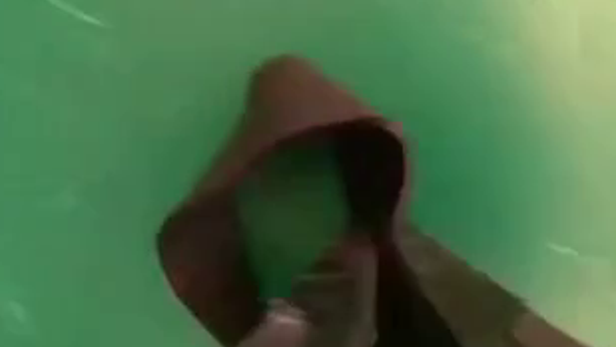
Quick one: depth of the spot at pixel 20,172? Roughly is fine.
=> 5 inches.
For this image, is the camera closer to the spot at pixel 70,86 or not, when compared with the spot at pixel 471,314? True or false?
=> False
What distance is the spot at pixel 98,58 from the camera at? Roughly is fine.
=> The depth is 4 inches.
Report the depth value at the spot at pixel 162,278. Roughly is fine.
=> About 5 inches.
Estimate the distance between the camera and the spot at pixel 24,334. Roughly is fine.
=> It's about 5 inches away.
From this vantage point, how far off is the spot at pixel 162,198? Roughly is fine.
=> It's about 4 inches away.
